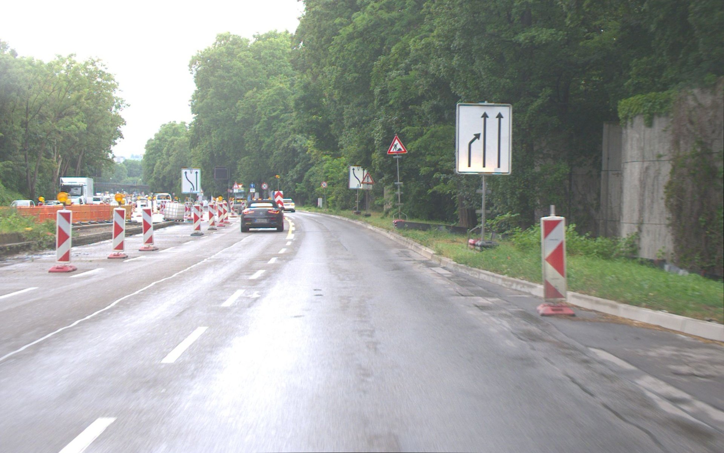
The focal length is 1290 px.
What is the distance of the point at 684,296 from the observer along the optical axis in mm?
16770

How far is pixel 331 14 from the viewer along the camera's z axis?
75391mm

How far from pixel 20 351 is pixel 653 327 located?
23.4ft

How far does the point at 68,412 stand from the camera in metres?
9.20

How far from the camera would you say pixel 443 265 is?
91.5 feet

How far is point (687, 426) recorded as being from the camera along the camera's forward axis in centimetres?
883

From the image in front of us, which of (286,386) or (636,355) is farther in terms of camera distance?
(636,355)

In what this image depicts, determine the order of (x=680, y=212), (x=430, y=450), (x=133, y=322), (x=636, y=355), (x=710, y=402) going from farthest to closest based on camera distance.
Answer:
(x=680, y=212)
(x=133, y=322)
(x=636, y=355)
(x=710, y=402)
(x=430, y=450)

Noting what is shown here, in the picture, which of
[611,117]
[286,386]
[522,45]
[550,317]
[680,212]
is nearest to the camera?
[286,386]

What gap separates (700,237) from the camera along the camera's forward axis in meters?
27.0

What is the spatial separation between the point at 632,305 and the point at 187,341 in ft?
19.4

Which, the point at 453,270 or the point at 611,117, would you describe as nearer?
the point at 453,270

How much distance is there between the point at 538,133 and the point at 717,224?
11.7 meters

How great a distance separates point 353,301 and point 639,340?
231 inches

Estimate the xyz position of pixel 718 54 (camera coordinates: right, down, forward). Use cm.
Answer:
(753, -349, 2711)

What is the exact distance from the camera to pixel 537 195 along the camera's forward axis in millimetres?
37491

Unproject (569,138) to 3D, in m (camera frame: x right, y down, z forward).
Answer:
(7.25, -2.86, 44.50)

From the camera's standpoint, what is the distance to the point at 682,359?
12253 millimetres

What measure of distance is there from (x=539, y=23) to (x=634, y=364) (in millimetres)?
26707

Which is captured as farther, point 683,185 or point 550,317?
point 683,185

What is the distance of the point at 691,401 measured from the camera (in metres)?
9.98

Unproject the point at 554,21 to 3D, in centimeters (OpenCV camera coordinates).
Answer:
(632, -648, 4204)

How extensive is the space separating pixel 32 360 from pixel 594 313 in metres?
7.89
